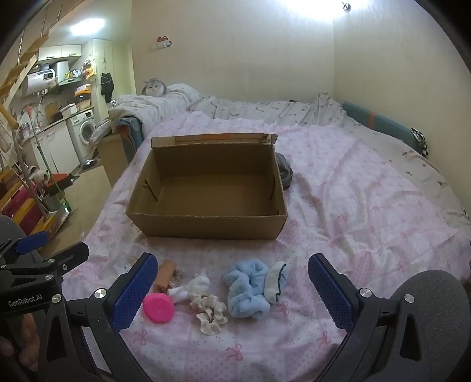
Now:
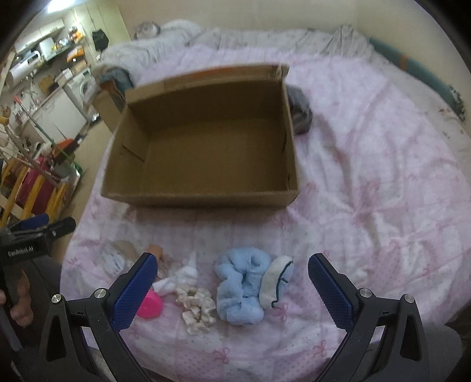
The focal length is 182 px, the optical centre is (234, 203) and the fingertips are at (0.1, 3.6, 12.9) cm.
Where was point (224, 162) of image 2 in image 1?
[225, 205]
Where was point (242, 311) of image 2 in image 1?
[252, 302]
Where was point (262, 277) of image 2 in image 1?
[265, 277]
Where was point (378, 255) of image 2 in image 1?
[353, 259]
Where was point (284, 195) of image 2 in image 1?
[277, 218]
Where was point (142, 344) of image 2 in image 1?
[149, 350]
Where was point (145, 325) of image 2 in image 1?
[155, 330]
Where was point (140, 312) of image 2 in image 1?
[150, 316]
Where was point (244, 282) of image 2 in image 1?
[251, 284]
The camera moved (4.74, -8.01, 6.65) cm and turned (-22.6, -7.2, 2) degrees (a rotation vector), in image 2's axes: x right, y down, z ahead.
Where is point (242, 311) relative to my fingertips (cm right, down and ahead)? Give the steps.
Match in image 1: (252, 302)
Lens distortion: large, but it has little effect on this depth
Corrected for the turn = (252, 302) rotated by (22.6, 7.2, -2) degrees = (274, 222)
Disparity in y = 222 − 311 = -89 px
Pixels from centre = 222 − 203 = 19 px
Depth = (focal length × move down − pixels from centre × move ahead) / disparity = (182 × (-8.01) − 19 × 6.65) / (-89) = (-1457.82 − 126.35) / (-89) = -1584.17 / (-89) = 17.8 cm
Right of the camera ≈ 0.9 cm
Down from the camera ≈ 12.1 cm
From the fingertips = (right, down, depth) − fingertips = (0.9, 12.1, 17.8) − (0.1, 3.6, 12.9) = (0.8, 8.5, 4.9) cm
Between the fingers? no
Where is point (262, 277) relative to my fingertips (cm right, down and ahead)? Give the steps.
Match in image 1: (265, 277)
Lens distortion: small
Corrected for the turn = (265, 277) rotated by (22.6, 7.2, -2) degrees = (287, 201)
Disparity in y = 201 − 277 = -76 px
Pixels from centre = 201 − 203 = -2 px
Depth = (focal length × move down − pixels from centre × move ahead) / disparity = (182 × (-8.01) − (-2) × 6.65) / (-76) = (-1457.82 − (-13.3)) / (-76) = -1444.52 / (-76) = 19.0 cm
Right of the camera ≈ 3.2 cm
Down from the camera ≈ 8.3 cm
From the fingertips = (right, down, depth) − fingertips = (3.2, 8.3, 19.0) − (0.1, 3.6, 12.9) = (3.1, 4.7, 6.1) cm
Between the fingers? no
